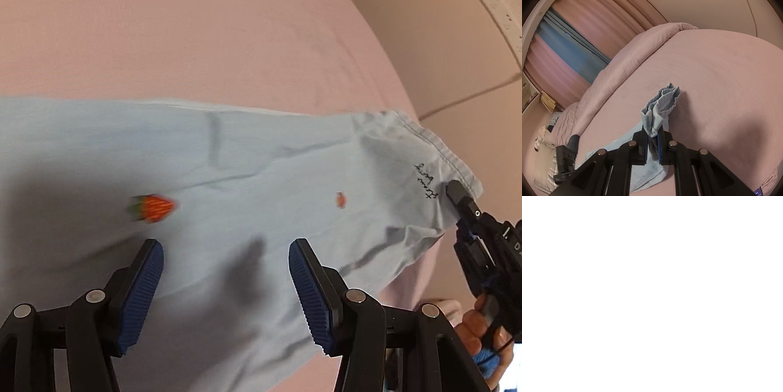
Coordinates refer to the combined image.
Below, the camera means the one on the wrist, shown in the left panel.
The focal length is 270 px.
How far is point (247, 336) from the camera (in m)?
0.150
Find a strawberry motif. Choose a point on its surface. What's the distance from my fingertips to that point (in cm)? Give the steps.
Where the fingertips would meet: at (229, 245), depth ≈ 13.1 cm
Strawberry motif: at (153, 208), depth ≈ 14.1 cm
Forward = object depth - fingertip depth = 14.1 - 13.1 = 1.0 cm
Right of the fingertips ≈ -4.2 cm
Down from the fingertips ≈ -1.7 cm
Distance = √(forward² + right² + down²) = √(1.0² + (-4.2)² + (-1.7)²) = 4.6 cm
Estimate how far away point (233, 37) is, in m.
0.239
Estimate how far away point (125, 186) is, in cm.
13.7
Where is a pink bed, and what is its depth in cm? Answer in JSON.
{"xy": [144, 29], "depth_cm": 18.7}
